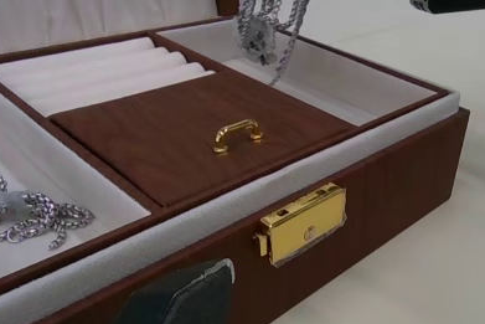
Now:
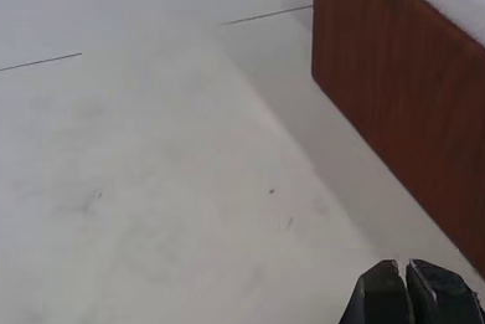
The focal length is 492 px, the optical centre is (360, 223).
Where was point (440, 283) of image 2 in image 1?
on the gripper
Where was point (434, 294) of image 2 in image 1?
on the gripper
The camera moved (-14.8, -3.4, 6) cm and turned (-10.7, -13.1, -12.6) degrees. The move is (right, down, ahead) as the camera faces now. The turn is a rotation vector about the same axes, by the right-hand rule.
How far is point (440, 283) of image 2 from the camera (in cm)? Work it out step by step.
Same point in image 1: it moves with the camera, so can't triangulate
Estimated depth ≈ 8.1 cm
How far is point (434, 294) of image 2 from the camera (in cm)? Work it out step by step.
Same point in image 1: it moves with the camera, so can't triangulate
Estimated depth ≈ 7.6 cm
